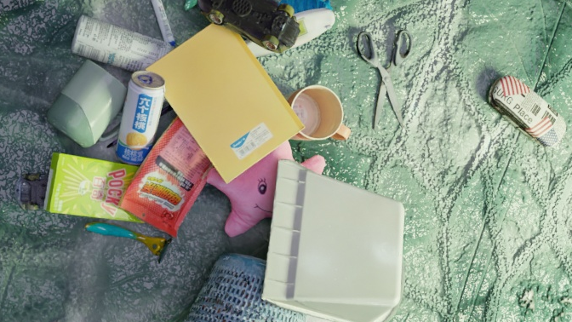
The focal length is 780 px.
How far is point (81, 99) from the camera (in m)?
1.107
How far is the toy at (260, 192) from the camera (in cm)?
121.6
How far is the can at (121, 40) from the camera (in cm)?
116.2
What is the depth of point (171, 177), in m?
1.145
